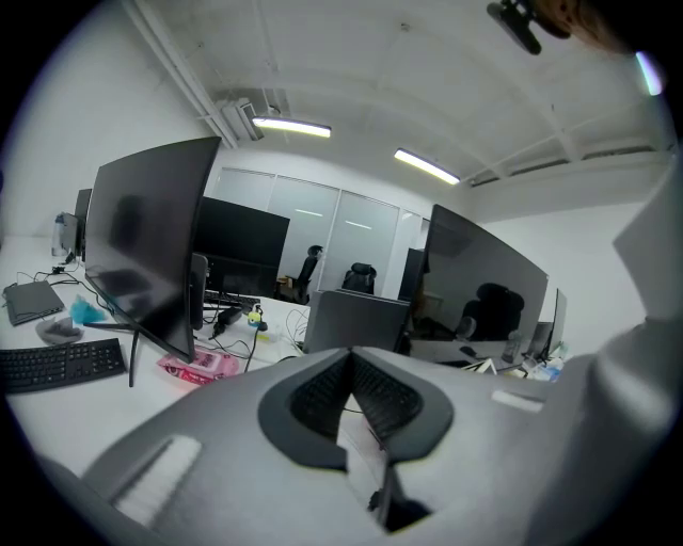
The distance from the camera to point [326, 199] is 2.6 m.
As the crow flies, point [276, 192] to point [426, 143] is 2.9 m.
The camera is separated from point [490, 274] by 0.3 m.
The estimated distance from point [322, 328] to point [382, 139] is 3.6 m.
